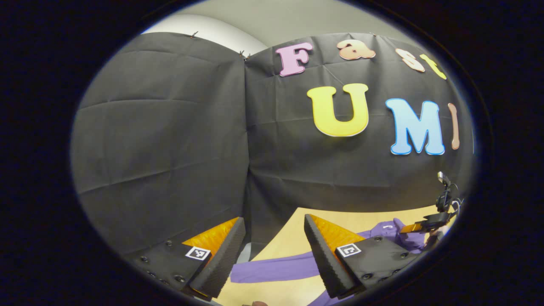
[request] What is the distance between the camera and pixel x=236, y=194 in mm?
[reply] 1010 millimetres.
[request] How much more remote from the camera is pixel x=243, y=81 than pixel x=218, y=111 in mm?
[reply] 254 millimetres.
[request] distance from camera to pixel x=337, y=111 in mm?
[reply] 719 millimetres.
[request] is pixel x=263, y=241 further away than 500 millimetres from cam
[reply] Yes.
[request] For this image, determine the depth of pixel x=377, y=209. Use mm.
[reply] 568 millimetres.
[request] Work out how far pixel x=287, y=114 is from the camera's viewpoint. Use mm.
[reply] 934 millimetres.
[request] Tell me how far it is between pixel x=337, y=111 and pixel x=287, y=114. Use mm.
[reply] 358 millimetres.
